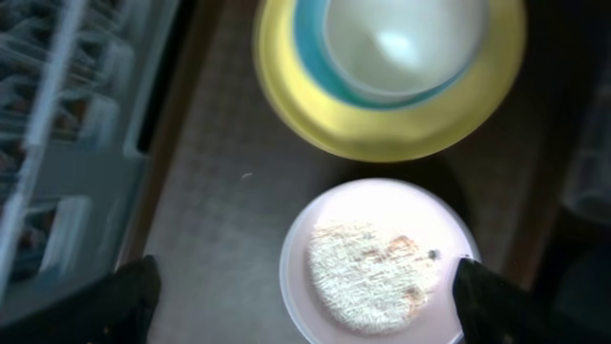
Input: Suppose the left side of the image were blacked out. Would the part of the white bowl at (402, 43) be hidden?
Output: no
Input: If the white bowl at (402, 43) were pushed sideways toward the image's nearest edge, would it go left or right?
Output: right
